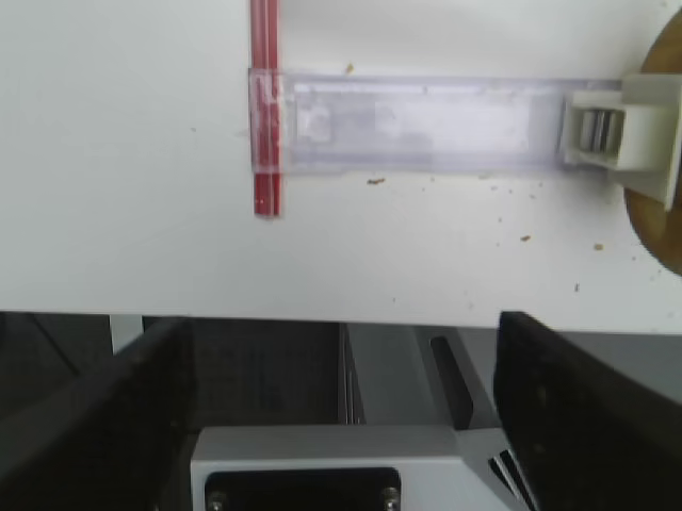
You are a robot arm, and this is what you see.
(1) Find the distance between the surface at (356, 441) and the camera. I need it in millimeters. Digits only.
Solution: 234
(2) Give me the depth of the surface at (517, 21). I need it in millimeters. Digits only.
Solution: 195
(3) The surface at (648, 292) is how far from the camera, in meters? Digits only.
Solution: 0.23
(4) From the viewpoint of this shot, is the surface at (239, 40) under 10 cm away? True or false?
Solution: false
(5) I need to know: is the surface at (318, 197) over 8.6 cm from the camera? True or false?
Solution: true
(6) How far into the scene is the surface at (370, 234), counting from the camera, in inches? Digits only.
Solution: 9
